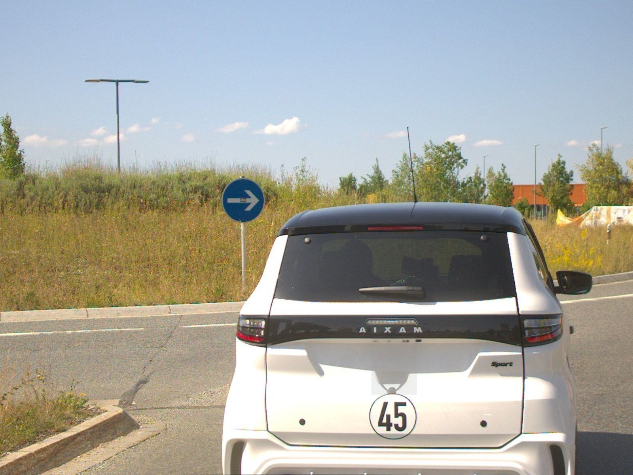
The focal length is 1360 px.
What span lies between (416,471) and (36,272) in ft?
46.4

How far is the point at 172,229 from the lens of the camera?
21596 mm

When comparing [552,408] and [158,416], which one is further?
[158,416]

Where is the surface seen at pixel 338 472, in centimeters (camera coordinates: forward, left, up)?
(543, -9, -93)

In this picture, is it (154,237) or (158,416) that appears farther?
(154,237)

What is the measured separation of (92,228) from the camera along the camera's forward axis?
2131 centimetres

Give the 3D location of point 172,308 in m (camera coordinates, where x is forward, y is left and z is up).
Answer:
(16.25, 1.73, -0.85)

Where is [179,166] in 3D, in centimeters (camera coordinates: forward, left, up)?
(2550, 258, 134)

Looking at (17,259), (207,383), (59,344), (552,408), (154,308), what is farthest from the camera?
(17,259)

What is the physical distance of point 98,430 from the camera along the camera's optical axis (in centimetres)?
807

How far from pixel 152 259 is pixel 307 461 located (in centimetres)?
1461

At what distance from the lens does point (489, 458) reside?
5.34 meters

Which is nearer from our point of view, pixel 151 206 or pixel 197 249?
pixel 197 249

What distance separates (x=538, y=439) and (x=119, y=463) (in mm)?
3012

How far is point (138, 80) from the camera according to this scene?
5433 cm

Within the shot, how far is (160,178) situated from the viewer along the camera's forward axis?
967 inches

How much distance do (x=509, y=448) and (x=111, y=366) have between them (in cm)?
685

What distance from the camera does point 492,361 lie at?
5393 millimetres

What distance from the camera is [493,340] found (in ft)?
17.8

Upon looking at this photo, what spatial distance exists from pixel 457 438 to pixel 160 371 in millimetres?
6307

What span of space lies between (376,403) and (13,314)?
10993mm

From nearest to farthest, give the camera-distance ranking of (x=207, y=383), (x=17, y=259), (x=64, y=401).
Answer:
1. (x=64, y=401)
2. (x=207, y=383)
3. (x=17, y=259)

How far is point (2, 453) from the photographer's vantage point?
24.1 ft
